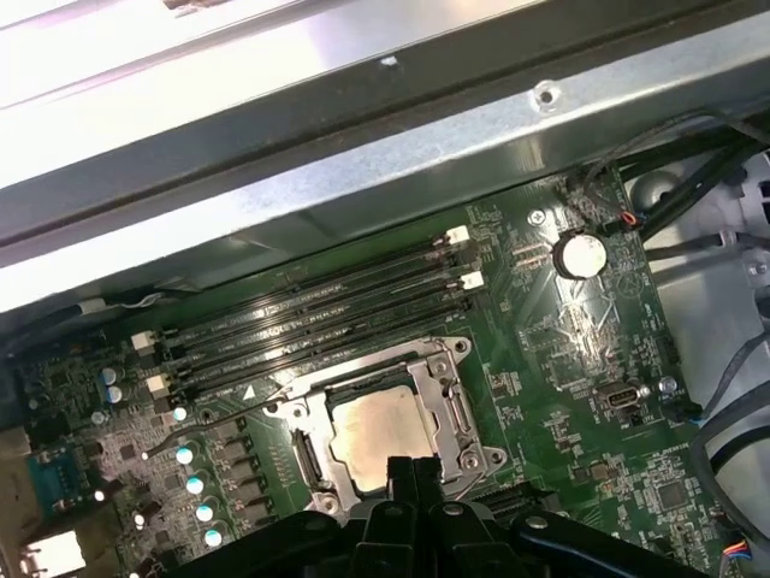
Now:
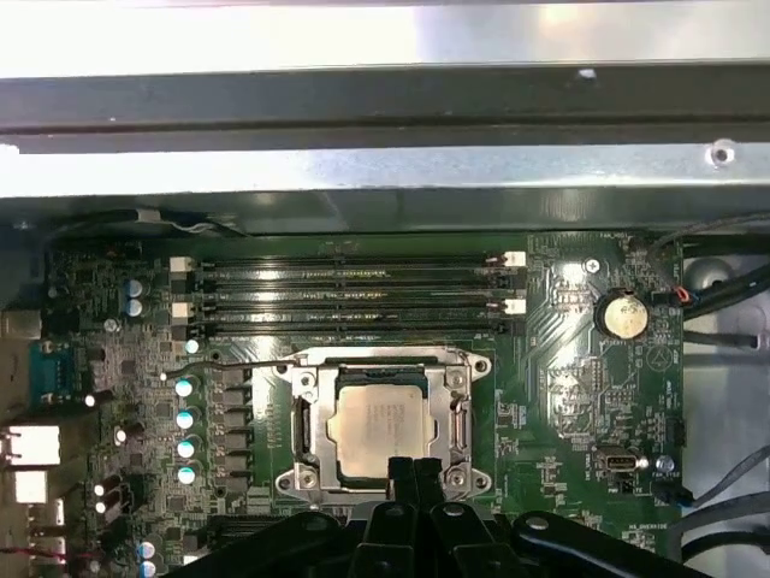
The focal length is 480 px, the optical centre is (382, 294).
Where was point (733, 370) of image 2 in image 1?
[707, 273]
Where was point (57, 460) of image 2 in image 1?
[82, 563]
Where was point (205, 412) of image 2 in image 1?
[213, 472]
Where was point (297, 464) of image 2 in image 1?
[315, 494]
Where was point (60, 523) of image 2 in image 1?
out of view
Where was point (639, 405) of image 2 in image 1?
[625, 336]
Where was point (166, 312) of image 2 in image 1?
[146, 389]
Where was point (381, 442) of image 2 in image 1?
[387, 448]
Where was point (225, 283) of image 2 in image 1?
[193, 343]
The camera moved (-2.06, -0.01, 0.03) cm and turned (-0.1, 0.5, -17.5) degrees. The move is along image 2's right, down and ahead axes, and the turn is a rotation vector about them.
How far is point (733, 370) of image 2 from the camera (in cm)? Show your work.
In image 1: (707, 273)
Lens distortion: small
Corrected for the turn = (707, 273) rotated by (0.1, -0.5, 17.5) degrees = (692, 370)
Parallax in x = 692 - 733 = -41 px
Pixels from centre = 692 - 382 = 310 px
Depth = (focal length × move right - pixels from centre × move ahead) / parallax = (480 × (-2.06) - 310 × 0.03) / (-41) = (-988.8 - 9.3) / (-41) = -998.1 / (-41) = 24.3 cm
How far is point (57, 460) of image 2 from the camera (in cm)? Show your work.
In image 1: (82, 563)
Lens distortion: small
Corrected for the turn = (82, 563) rotated by (0.1, -0.5, 17.5) degrees = (9, 460)
Parallax in x = 9 - 57 = -48 px
Pixels from centre = 9 - 382 = -373 px
Depth = (focal length × move right - pixels from centre × move ahead) / parallax = (480 × (-2.06) - (-373) × 0.03) / (-48) = (-988.8 - (-11.19)) / (-48) = -977.61 / (-48) = 20.4 cm
